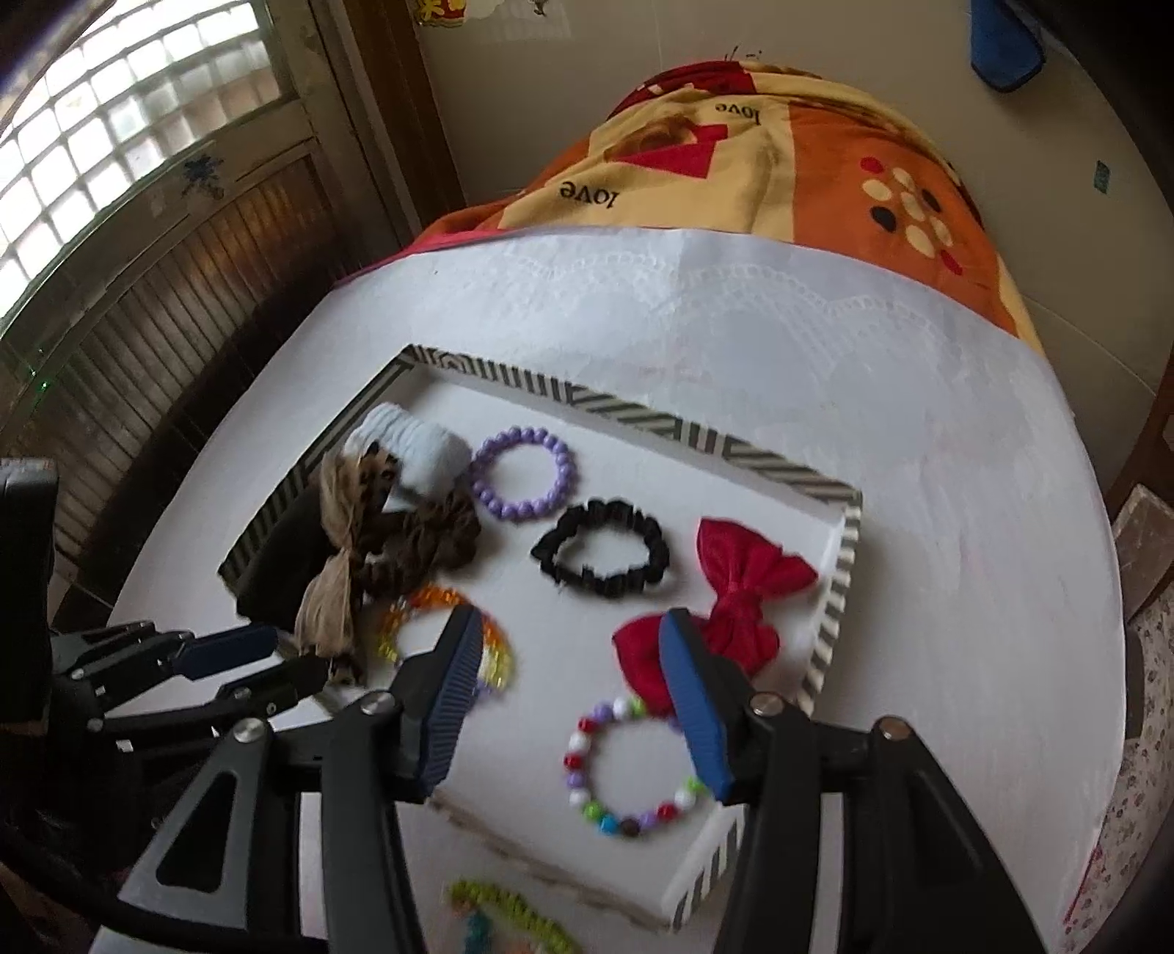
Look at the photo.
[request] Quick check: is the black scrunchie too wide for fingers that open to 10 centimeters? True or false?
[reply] False
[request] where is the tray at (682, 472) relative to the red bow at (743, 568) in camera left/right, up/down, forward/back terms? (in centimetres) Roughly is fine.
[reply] Left: 2 centimeters, up: 5 centimeters, forward: 5 centimeters
